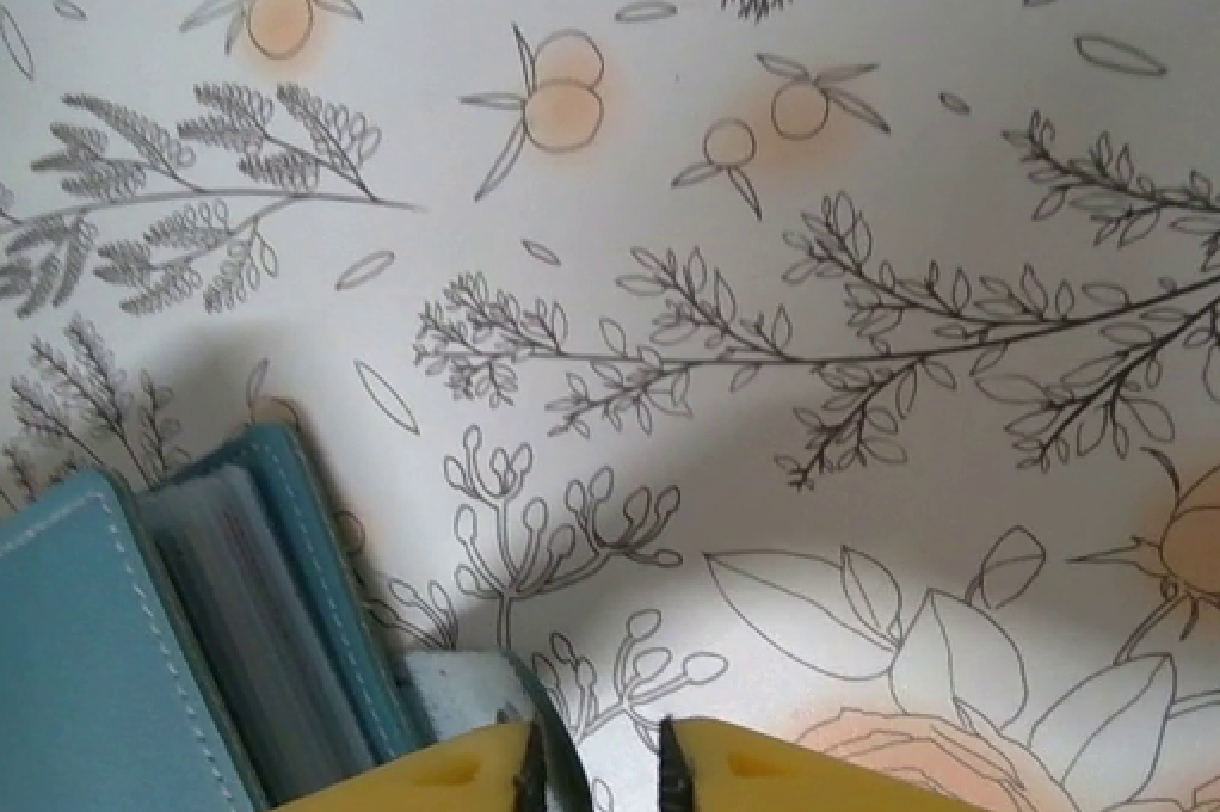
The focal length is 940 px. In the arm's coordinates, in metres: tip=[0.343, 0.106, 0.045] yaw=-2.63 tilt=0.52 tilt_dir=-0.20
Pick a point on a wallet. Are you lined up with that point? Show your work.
Wallet: at (158, 665)
Where the gripper would land: (698, 650)
Error right in the picture ≈ -0.064 m
Error up in the picture ≈ 0.000 m
Picture right, in the arm's axes = (cos(yaw), sin(yaw)) = (cos(-2.63), sin(-2.63)) = (-0.872, -0.490)
Picture up, in the arm's axes = (-sin(yaw), cos(yaw)) = (0.490, -0.872)
Move = error right × picture right + error up × picture up = -0.064 × (-0.872, -0.490) + 0.000 × (0.490, -0.872) = (0.056, 0.031) m
Target = tip + move = (0.343, 0.106) + (0.056, 0.031) = (0.399, 0.137) m
Distance to move = √(0.056² + 0.031²) = 0.064 m
Lined up (within 0.02 m)? 0.064 ≥ 0.02, so no
